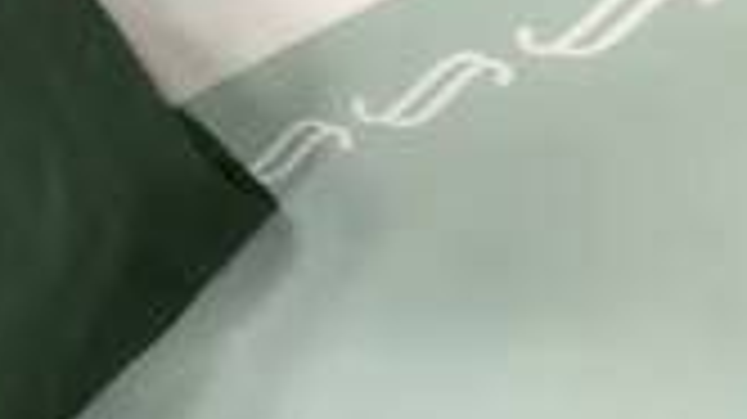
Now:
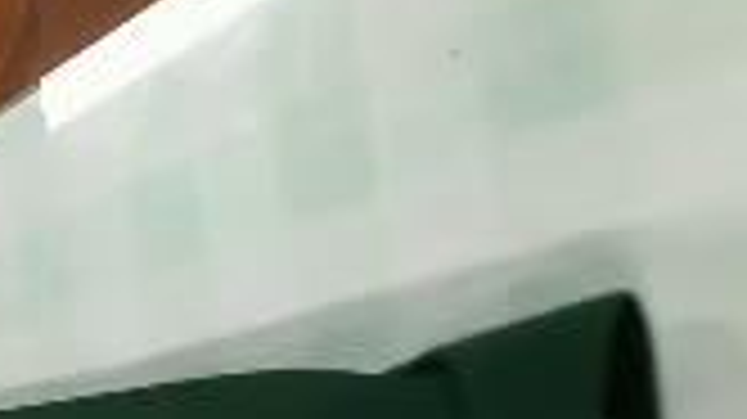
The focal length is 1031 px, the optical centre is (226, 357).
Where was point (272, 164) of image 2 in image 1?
out of view
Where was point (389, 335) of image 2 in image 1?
out of view
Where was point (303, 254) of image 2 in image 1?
out of view
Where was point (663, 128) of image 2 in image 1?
out of view
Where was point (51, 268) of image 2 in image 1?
out of view
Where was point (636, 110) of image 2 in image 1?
out of view
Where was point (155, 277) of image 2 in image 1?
out of view
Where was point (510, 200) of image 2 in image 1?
out of view
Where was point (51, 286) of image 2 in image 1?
out of view
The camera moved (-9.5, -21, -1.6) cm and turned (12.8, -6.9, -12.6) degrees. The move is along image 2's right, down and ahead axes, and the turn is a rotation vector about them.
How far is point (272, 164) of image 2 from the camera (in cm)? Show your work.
Same point in image 1: out of view, so can't triangulate
Estimated depth ≈ 34.6 cm
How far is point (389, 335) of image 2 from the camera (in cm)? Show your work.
Same point in image 1: out of view, so can't triangulate
Estimated depth ≈ 31.5 cm
